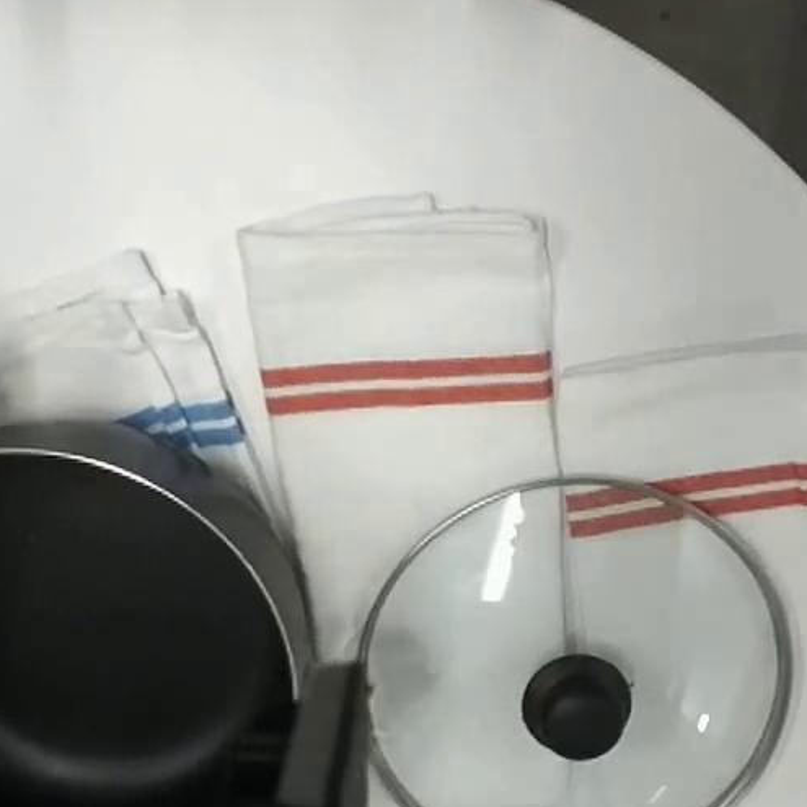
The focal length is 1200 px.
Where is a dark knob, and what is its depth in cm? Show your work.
Pixel: (573, 705)
Edges: (531, 681), (624, 728)
Apparent size = sqrt((624 - 531)**2 + (728 - 681)**2) = 104 px
Physical size ~ 5.6 cm
Depth = focal length * physical size / apparent size = 1200 * 5.6 / 104 = 64.6 cm
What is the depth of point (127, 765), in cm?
69.6
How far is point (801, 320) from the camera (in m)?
0.623
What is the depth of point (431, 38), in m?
0.574
